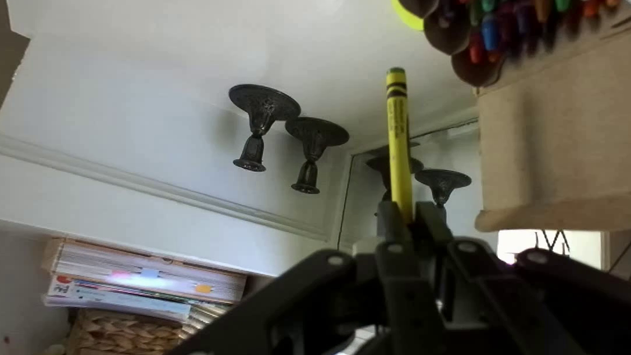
Question: Which is the closer of the two, the yellow crayon at pixel (398, 133) or pixel (327, 35)?
Answer: yellow crayon at pixel (398, 133)

Question: how far is it pixel (327, 35) to the yellow crayon at pixel (398, 133)
(Unit: centimetres) Just the number.
Answer: 24.5

Question: Can you tell if pixel (113, 298) is closer to the camera than pixel (412, 351)?
Answer: No

Question: How long would a straight line from pixel (625, 41) to pixel (299, 341) be, in centimetres? Just the number.
Answer: 14.4

Question: Is the distance from the camera to pixel (447, 205) greater than the distance to pixel (625, 41)?
Answer: Yes

Question: In this picture, how far from the camera is pixel (592, 176), in centimetres? Just the number.
Answer: 14.7

Question: Range to pixel (299, 341), in centimetres? Just the number.
Answer: 10.3

